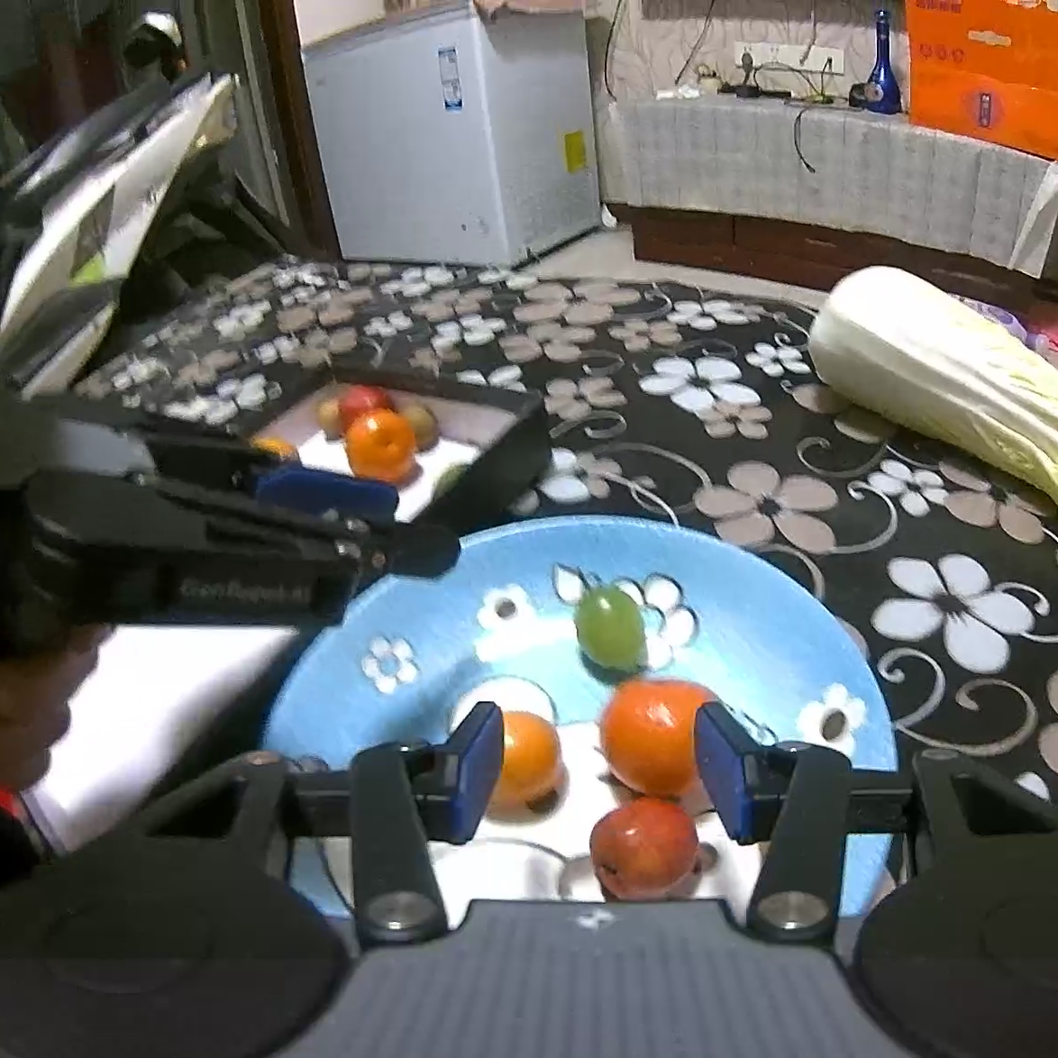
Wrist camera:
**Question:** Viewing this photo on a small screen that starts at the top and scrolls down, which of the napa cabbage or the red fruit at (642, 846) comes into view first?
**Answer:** the napa cabbage

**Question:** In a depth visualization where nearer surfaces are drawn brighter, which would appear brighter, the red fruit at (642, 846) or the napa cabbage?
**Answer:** the red fruit

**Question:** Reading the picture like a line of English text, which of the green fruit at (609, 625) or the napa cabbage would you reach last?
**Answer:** the napa cabbage

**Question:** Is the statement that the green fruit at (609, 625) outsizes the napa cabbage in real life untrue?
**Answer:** yes

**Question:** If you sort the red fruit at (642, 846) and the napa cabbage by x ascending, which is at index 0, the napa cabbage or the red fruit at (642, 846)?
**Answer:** the red fruit

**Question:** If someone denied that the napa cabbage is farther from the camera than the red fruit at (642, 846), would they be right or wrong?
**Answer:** wrong

